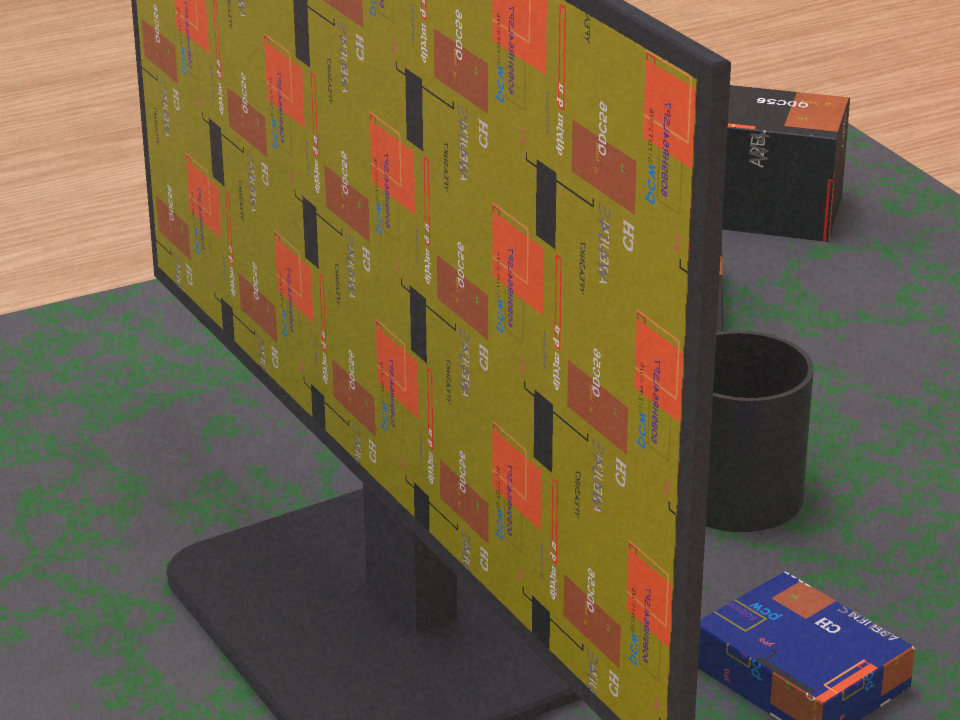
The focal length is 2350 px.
sensor-to-box at pixel column 803, row 653 distance	1.2 meters
proximity winner the monitor at pixel column 452, row 340 vs the spot at pixel column 851, row 113	the monitor at pixel column 452, row 340
far object the spot at pixel column 31, row 422 vs the spot at pixel column 135, row 158	the spot at pixel column 135, row 158
